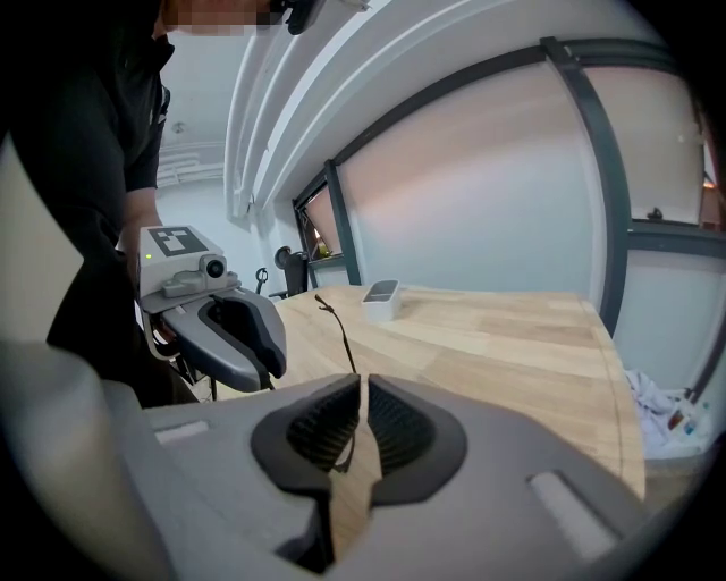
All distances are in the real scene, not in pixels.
Question: What is the distance between point (368, 224) and point (328, 369), measured point to point? A rough figure will do.
Answer: 1262 mm

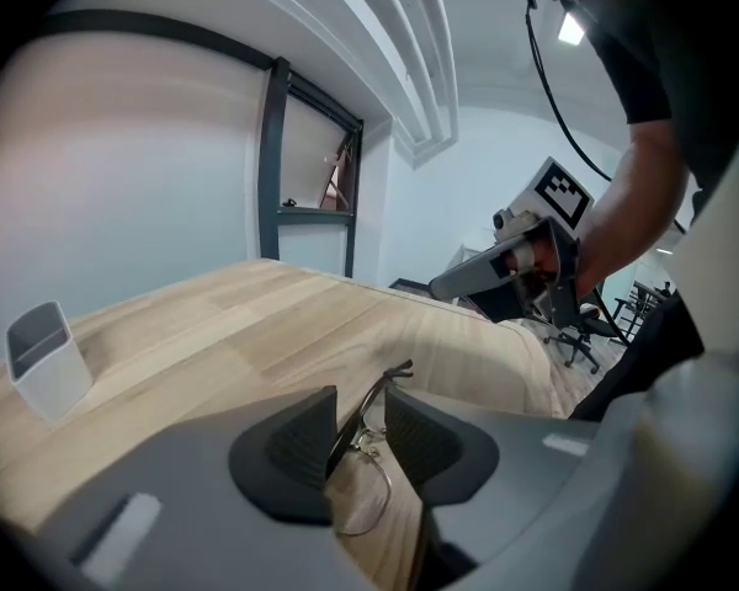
Question: What is the distance between point (355, 184) and point (219, 165), measured point to point? A rough figure will do.
Answer: 1207 mm

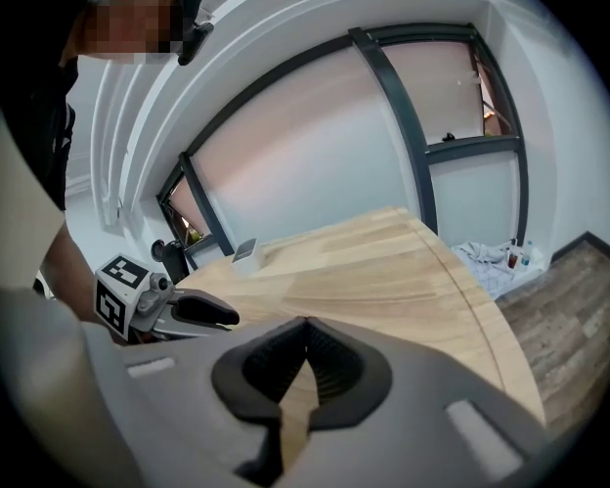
Question: What is the distance between point (264, 282) and point (200, 205), measured point to point? A rough figure will do.
Answer: 1366 mm

